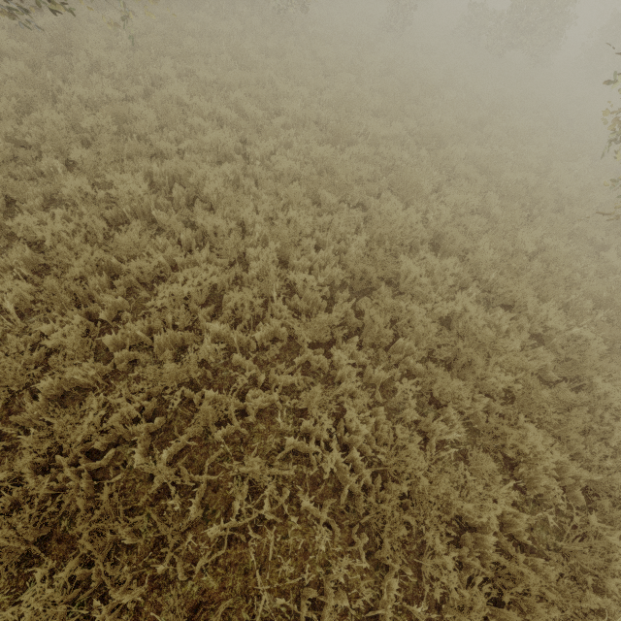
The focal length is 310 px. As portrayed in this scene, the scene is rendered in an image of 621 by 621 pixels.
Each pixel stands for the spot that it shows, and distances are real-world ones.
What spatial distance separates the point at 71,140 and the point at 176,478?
6.57m

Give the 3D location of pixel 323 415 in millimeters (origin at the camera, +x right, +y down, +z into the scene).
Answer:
(159, 1275, 3760)

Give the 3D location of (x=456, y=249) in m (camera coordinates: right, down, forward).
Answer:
(2.99, -1.24, 6.35)

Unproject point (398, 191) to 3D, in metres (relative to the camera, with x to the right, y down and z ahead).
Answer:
(2.22, -3.00, 7.84)

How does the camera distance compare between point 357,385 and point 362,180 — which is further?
point 362,180

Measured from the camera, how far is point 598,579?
133 inches

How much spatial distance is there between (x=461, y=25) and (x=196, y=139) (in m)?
21.5

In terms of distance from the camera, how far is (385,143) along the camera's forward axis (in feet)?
28.5

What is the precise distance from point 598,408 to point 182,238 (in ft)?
23.1

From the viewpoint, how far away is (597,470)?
13.9ft

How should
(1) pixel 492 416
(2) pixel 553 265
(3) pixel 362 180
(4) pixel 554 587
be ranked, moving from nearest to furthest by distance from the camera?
(4) pixel 554 587
(1) pixel 492 416
(2) pixel 553 265
(3) pixel 362 180

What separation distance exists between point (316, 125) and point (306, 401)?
773 centimetres

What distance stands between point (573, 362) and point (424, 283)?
2.96m

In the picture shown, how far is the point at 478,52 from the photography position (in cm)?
1830

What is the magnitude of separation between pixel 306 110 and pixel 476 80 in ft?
35.1

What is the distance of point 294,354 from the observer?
4.55 metres

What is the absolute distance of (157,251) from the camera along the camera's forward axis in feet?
15.3

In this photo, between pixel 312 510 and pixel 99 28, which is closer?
pixel 312 510

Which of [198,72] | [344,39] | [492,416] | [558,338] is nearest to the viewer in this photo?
[492,416]

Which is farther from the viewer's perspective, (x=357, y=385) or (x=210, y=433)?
(x=357, y=385)

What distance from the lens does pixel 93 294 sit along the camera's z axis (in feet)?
14.0

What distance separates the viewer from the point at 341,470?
3.59 metres

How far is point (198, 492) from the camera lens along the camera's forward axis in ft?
11.0
